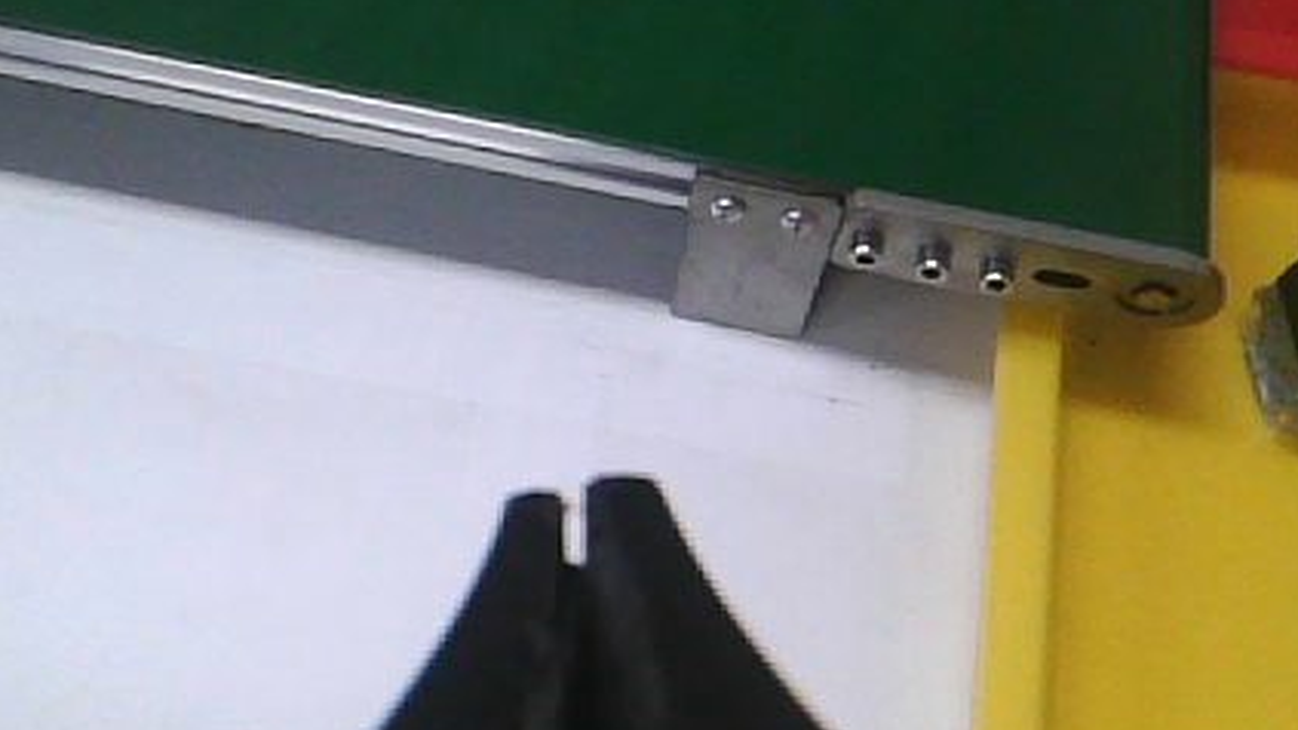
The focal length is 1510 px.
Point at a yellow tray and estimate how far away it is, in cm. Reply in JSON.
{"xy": [1271, 694], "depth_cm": 34.0}
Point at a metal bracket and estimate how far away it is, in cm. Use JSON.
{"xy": [759, 240], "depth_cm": 34.4}
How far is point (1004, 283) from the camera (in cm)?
32.9
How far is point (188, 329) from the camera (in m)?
0.383
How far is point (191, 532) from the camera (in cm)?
35.7
